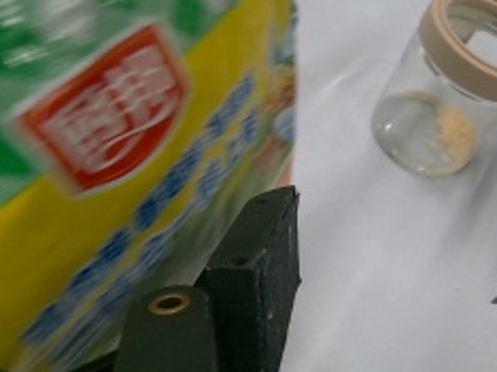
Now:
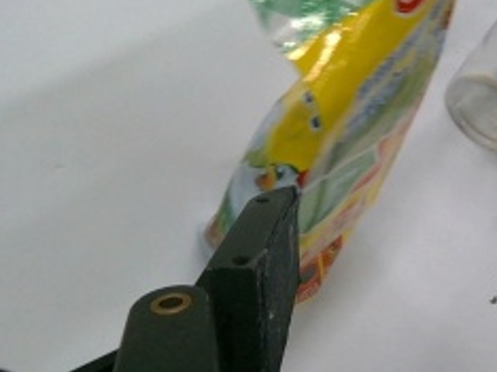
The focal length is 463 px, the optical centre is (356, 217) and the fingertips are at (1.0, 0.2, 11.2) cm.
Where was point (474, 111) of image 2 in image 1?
[405, 134]
